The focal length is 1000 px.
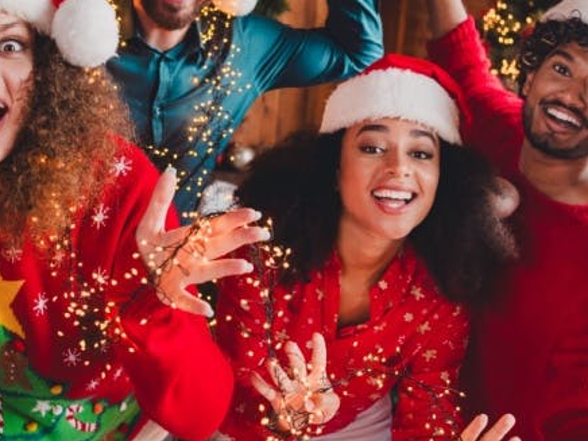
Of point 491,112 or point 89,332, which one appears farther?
point 491,112

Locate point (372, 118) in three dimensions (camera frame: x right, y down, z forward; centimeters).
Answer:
(14, -19, 188)

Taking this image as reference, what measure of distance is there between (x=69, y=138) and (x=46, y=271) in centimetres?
23

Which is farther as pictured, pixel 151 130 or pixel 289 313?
pixel 151 130

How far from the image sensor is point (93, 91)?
5.60 ft

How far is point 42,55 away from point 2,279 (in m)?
0.38

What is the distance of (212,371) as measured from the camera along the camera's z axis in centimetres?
166

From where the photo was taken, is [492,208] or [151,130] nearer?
[492,208]

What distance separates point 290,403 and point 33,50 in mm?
749

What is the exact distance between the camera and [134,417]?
1810 mm

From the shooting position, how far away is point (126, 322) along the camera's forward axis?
160cm

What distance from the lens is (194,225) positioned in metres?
1.56

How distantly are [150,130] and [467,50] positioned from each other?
72 centimetres

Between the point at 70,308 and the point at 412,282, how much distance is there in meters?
0.64

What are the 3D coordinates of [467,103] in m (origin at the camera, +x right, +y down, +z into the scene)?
(0.37, -0.25, 2.17)

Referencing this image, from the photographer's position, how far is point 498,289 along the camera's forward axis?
188 cm

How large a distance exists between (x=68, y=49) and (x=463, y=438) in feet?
3.03

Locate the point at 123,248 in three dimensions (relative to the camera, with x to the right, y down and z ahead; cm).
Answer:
(-29, 5, 168)

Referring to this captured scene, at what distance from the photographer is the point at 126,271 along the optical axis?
1.66m

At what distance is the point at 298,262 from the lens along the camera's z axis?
187 centimetres

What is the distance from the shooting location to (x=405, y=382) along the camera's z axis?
192cm
